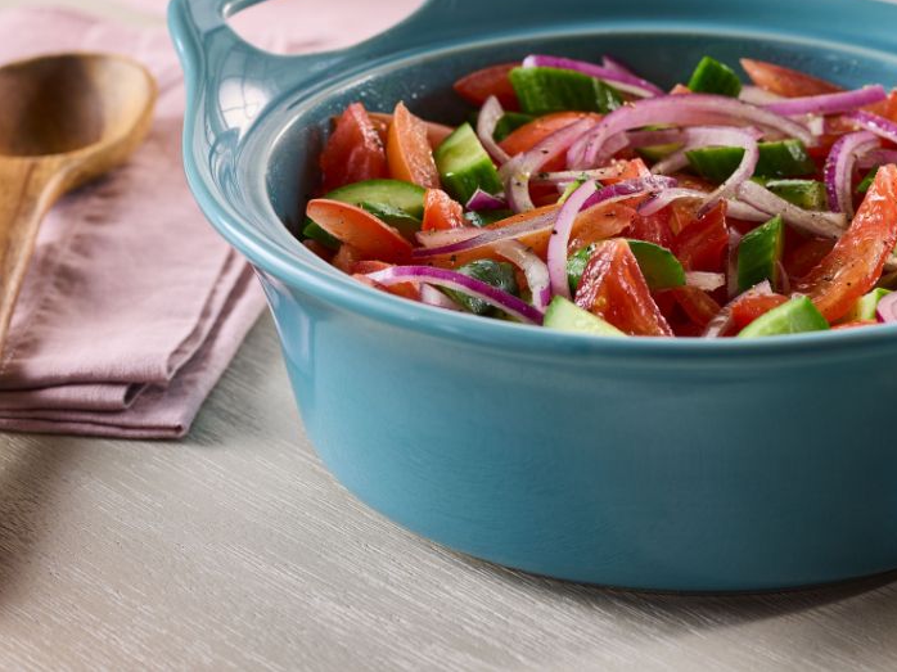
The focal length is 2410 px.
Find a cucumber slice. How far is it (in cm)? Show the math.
Position in the image: (378, 206)
Edge pixels: (301, 230), (423, 195)
Apparent size = √((423 − 301)² + (230 − 195)²) = 127 px
Real size ≈ 3.4 cm
Distance from the camera = focal length × real size ÷ apparent size = 2410 × 3.4 ÷ 127 = 64.5 cm
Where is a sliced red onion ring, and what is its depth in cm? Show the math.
Position in the image: (677, 116)
Edge pixels: (573, 147), (805, 126)
Apparent size = √((805 − 573)² + (147 − 126)²) = 233 px
Real size ≈ 6.5 cm
Distance from the camera = focal length × real size ÷ apparent size = 2410 × 6.5 ÷ 233 = 67.2 cm
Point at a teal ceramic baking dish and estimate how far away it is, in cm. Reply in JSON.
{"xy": [679, 406], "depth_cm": 53.6}
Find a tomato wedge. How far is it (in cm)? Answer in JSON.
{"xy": [859, 248], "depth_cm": 61.7}
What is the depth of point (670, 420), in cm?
53.9
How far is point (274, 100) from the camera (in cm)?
65.3
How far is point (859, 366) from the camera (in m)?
0.533
